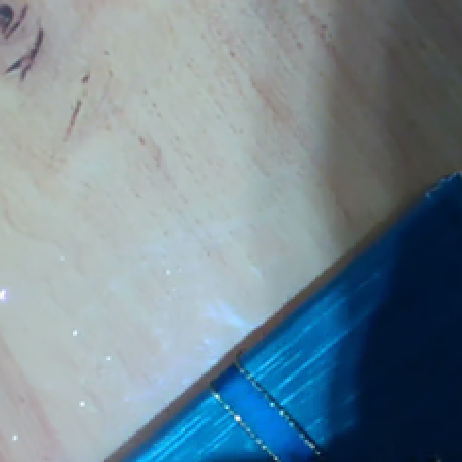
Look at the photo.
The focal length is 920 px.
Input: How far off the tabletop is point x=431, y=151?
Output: Point x=431, y=151 is 0.0 cm above the tabletop.
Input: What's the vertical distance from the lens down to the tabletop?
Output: The camera is 24.7 cm above the tabletop.
